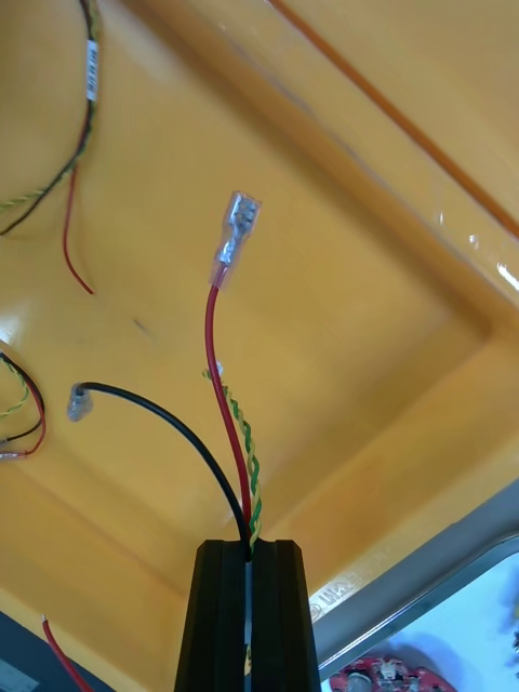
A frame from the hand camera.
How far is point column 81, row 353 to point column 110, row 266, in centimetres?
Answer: 5.6cm
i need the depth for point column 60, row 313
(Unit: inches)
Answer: 9.5in
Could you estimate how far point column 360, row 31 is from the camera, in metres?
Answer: 0.130m
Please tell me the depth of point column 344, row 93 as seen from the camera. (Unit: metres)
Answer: 0.136m
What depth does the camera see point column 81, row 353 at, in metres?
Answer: 0.249m
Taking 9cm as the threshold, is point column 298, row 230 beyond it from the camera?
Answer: yes
